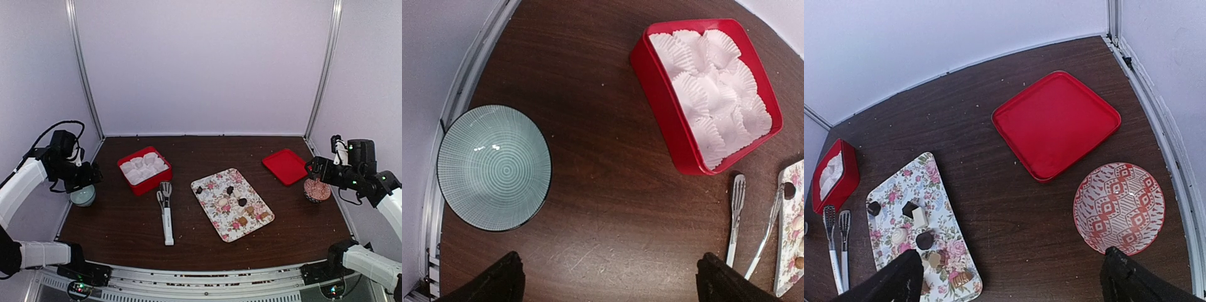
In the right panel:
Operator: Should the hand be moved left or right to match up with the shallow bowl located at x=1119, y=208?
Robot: Right.
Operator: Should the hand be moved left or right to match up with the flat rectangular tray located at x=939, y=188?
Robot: Left.
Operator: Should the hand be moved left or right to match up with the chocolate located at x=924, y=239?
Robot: Left.
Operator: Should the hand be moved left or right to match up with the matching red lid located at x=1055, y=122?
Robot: Right.
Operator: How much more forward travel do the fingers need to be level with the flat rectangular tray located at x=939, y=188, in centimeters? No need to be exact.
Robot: About 26 cm.
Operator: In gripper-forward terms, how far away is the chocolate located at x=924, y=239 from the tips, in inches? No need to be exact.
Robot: About 7 in.
